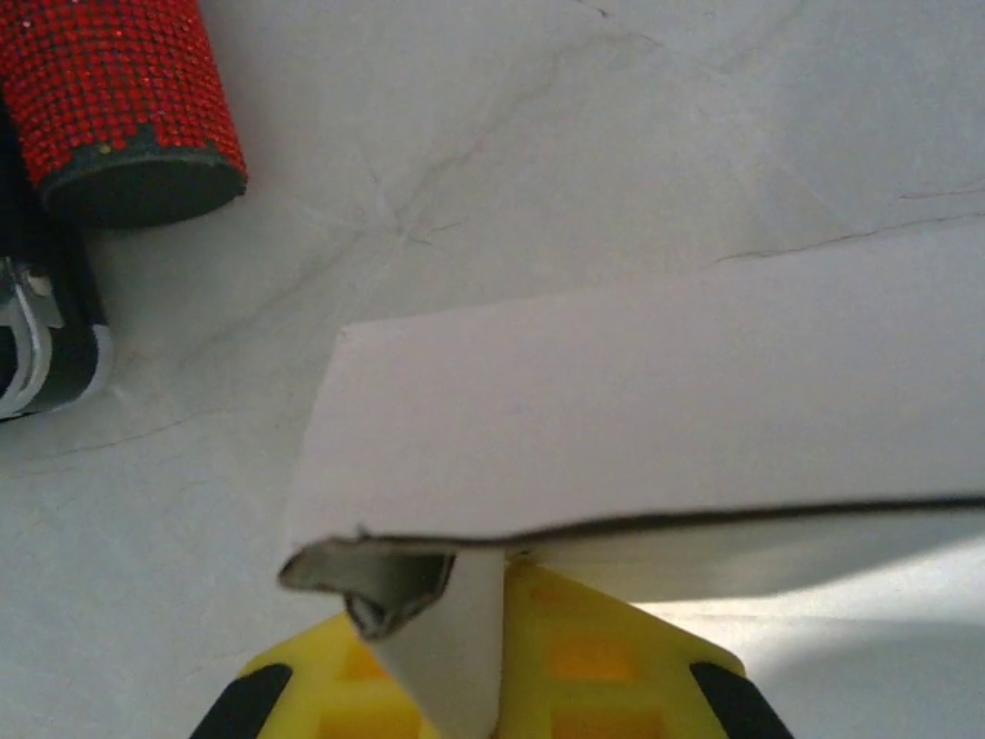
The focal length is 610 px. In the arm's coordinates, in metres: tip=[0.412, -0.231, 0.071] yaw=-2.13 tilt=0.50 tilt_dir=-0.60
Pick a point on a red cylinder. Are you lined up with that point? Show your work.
Red cylinder: at (114, 99)
Spot straight below the gripper: (482, 530)
Offset right in the picture ≈ -0.066 m
Offset up in the picture ≈ 0.084 m
Picture right, in the arm's axes = (cos(yaw), sin(yaw)) = (cos(-2.13), sin(-2.13)) = (-0.531, -0.848)
Picture up, in the arm's axes = (-sin(yaw), cos(yaw)) = (0.848, -0.531)
Move = offset right × picture right + offset up × picture up = -0.066 × (-0.531, -0.848) + 0.084 × (0.848, -0.531) = (0.106, 0.011) m
New position = tip + move = (0.412, -0.231) + (0.106, 0.011) = (0.518, -0.220) m
Distance to move = √(0.106² + 0.011²) = 0.107 m
Lined up (within 0.02 m)? 0.107 ≥ 0.02, so no
